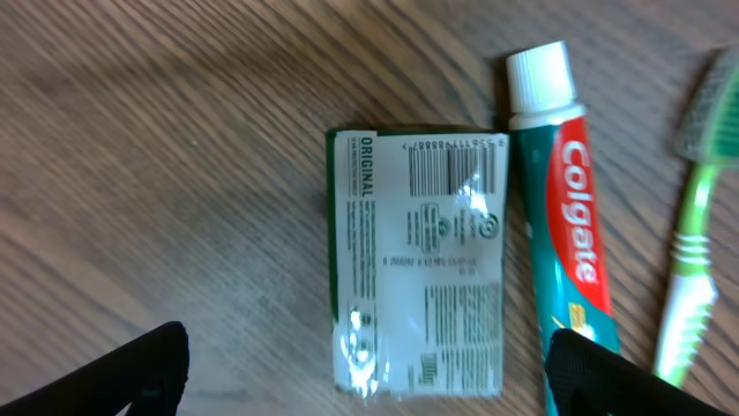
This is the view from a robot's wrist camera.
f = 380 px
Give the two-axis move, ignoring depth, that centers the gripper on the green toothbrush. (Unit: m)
Right by 0.107 meters and up by 0.043 meters.

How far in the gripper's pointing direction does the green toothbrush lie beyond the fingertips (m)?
0.045 meters.

